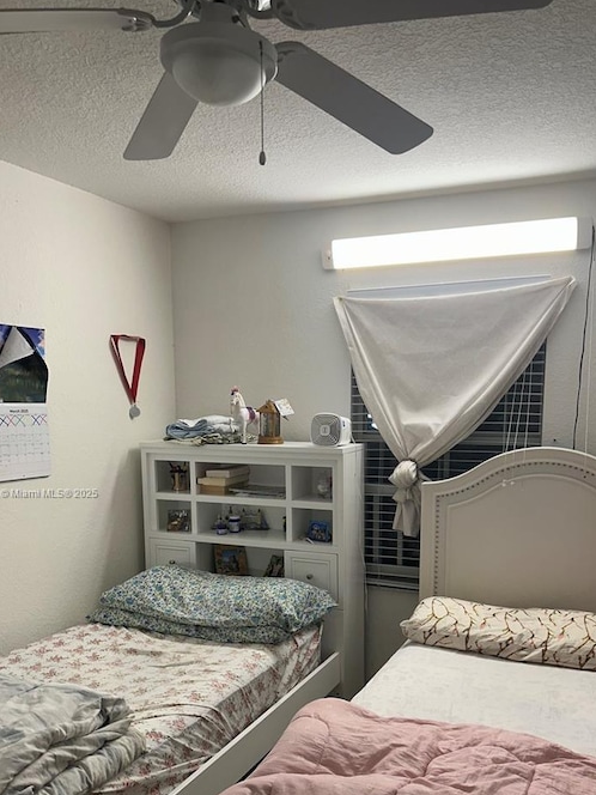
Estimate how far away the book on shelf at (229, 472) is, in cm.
362.3
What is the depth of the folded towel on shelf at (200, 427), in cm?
359.0
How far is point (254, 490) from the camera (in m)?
3.631
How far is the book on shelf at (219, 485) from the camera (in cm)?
355.3
